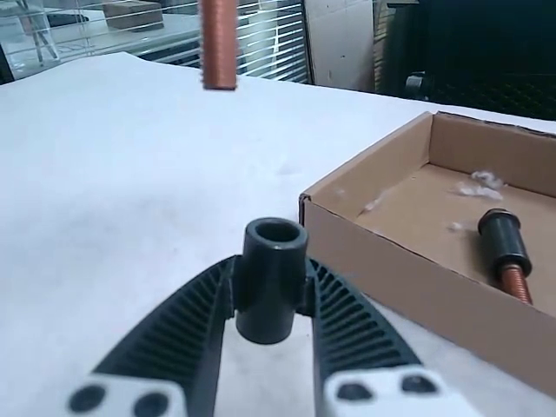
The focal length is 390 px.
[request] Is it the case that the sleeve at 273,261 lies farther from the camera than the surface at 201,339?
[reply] Yes.
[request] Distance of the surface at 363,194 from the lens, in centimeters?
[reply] 24.9
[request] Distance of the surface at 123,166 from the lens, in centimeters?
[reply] 32.2
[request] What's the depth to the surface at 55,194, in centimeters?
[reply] 28.9
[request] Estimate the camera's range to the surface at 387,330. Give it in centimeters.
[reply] 9.4
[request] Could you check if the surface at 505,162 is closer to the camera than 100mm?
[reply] No.
